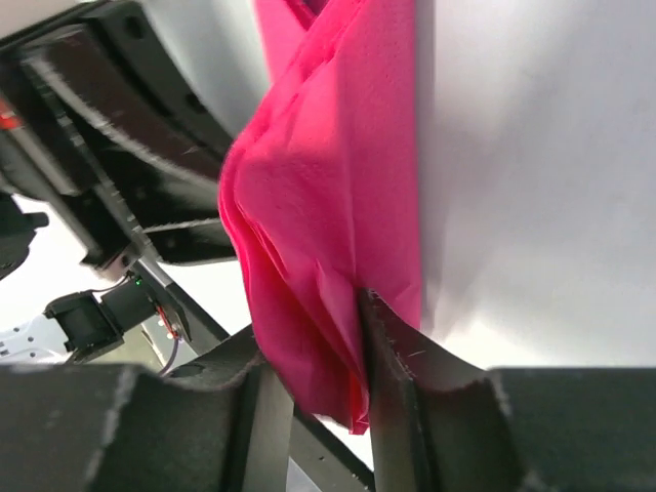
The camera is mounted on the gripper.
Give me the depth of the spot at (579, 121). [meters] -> It's about 0.107 m away.
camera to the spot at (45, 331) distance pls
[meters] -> Estimated at 0.472 m.
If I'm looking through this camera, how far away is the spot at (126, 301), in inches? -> Looks like 22.2 in.
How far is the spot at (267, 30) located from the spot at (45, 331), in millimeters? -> ~486 mm
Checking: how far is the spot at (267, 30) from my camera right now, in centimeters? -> Roughly 14.8 cm from the viewpoint.
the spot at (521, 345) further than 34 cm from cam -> no
